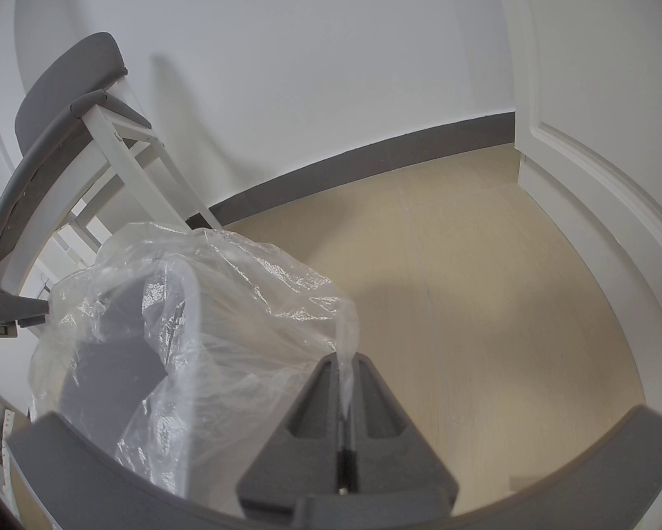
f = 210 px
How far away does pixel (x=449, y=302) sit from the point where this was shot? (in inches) It's about 10.9 inches away.
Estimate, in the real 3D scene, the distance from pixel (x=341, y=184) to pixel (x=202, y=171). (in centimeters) Looks like 47.1 centimeters.
